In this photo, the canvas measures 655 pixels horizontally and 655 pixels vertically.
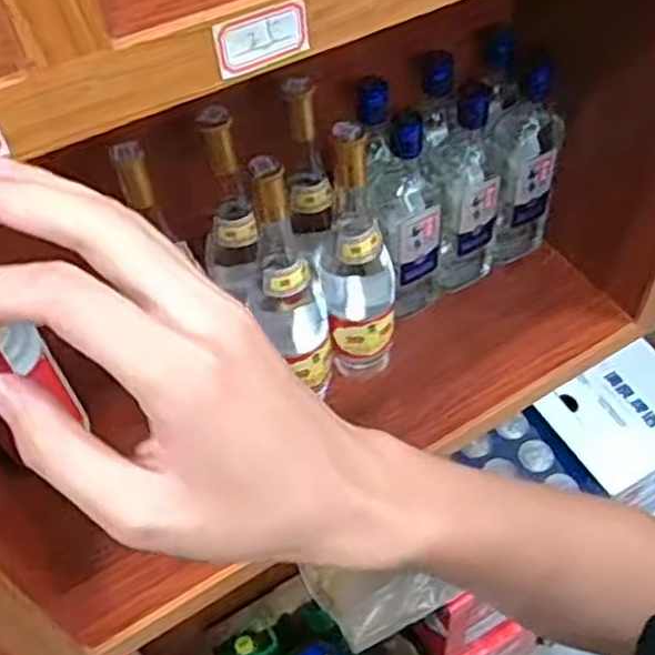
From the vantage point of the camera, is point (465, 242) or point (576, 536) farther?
point (465, 242)

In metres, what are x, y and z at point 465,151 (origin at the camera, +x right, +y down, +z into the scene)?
(0.133, -0.167, 0.752)

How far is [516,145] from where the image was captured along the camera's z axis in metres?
0.77

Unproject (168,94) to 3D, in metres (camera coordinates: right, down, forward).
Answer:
(-0.065, -0.096, 0.342)

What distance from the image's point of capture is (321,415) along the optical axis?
0.28m

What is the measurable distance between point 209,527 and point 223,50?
0.666 feet

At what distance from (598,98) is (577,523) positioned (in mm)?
501

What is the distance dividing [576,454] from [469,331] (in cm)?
38.1

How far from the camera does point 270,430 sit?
254mm

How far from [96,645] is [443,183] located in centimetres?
51.0

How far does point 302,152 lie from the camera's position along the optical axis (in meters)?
0.72

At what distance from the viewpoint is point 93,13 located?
309 mm

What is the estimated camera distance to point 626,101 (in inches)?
27.75

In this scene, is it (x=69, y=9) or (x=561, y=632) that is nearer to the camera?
(x=69, y=9)

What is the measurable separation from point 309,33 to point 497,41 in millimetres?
490

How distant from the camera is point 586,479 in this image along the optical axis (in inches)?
44.32

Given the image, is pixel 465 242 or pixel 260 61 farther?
pixel 465 242

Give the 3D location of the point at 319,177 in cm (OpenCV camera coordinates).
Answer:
(-0.6, -13.6, 73.3)

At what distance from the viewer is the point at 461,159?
75.3 cm

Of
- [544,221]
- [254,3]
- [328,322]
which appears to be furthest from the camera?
[544,221]

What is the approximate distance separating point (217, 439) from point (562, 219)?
0.70 meters

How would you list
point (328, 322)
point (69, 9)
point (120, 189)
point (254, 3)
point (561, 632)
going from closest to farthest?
point (69, 9)
point (254, 3)
point (561, 632)
point (120, 189)
point (328, 322)

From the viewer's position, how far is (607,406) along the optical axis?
117.3 centimetres
